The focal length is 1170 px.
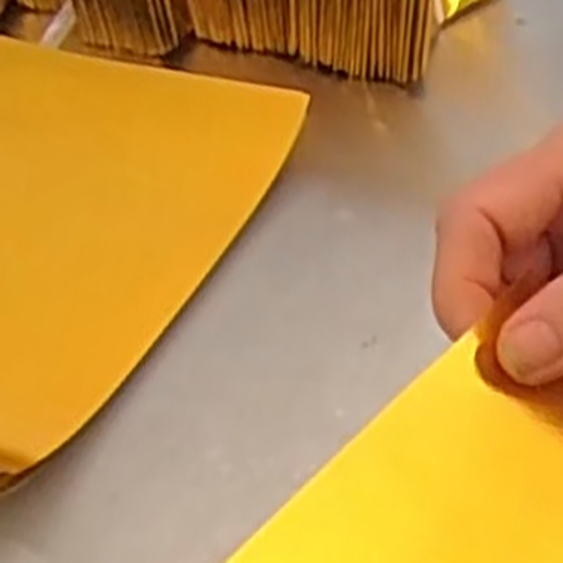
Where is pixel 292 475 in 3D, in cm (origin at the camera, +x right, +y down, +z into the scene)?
(0.4, 6.1, 37.2)

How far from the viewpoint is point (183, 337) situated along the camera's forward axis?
42.3 cm

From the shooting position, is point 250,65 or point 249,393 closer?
point 249,393

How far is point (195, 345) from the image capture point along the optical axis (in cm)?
42.0

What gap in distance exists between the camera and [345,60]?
0.529 metres

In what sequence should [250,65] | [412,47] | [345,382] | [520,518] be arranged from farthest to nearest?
[250,65] > [412,47] > [345,382] > [520,518]

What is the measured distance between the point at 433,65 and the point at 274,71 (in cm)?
7.5

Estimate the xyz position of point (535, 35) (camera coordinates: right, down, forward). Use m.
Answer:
(0.117, -0.114, 0.536)

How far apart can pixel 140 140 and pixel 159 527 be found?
0.152 metres

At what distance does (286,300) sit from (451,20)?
0.198m

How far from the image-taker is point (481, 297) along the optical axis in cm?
29.5

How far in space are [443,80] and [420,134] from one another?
32 millimetres

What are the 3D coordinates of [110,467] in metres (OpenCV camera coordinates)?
(-0.055, 0.060, 0.383)

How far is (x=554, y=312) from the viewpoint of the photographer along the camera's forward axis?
0.935 feet

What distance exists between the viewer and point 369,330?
1.350 feet

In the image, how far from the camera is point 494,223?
0.297 metres

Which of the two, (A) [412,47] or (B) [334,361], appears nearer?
(B) [334,361]

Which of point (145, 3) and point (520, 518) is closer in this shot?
point (520, 518)

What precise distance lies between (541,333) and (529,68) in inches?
10.68

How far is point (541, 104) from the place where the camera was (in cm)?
52.5

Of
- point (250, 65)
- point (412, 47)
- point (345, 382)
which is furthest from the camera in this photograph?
point (250, 65)

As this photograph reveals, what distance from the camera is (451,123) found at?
529 millimetres

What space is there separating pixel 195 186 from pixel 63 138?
0.053 metres
